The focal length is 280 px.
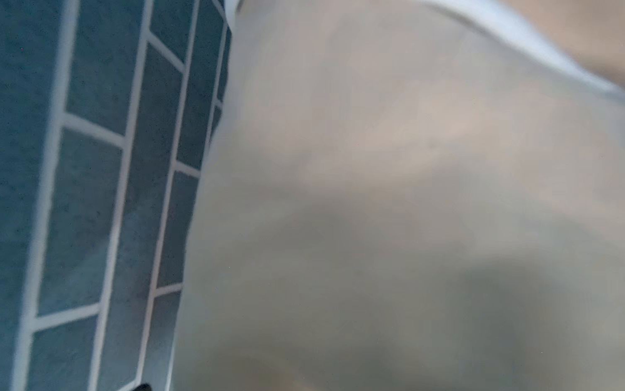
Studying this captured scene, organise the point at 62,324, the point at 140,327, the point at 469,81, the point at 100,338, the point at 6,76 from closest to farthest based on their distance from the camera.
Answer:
the point at 469,81
the point at 6,76
the point at 62,324
the point at 100,338
the point at 140,327

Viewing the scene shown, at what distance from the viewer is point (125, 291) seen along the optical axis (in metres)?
0.176

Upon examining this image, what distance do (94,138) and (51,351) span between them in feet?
0.360

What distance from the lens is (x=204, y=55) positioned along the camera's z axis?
232mm

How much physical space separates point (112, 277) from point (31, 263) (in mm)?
50

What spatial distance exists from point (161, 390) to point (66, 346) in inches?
4.66

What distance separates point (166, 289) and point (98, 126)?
12.8cm

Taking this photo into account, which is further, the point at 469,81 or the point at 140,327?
the point at 140,327

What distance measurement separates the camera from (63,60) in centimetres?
12.7

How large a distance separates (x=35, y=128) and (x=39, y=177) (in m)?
0.020

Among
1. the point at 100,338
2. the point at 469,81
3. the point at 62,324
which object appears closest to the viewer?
the point at 469,81

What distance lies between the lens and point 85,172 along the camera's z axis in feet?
0.466

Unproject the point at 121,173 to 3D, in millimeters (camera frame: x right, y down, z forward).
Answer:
(-118, -12, 165)

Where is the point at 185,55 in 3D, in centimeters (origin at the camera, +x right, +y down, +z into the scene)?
(-9.4, -9.4, 21.0)

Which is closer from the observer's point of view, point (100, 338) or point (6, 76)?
point (6, 76)

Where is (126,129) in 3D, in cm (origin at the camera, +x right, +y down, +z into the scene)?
(-11.3, -3.7, 16.6)

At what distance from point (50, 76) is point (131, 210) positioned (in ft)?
0.260

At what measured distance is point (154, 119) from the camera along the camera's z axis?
185 mm

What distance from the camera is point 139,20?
167 mm

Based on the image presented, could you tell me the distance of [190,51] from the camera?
0.705 ft

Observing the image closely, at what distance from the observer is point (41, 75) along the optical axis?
119 millimetres

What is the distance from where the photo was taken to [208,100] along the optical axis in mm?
245
